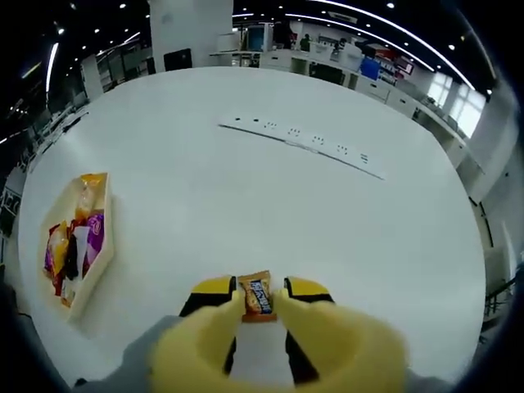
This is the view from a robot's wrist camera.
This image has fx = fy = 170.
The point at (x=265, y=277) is 18 mm above the table.
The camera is 147 mm above the table.
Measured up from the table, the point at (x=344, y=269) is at 0 mm.
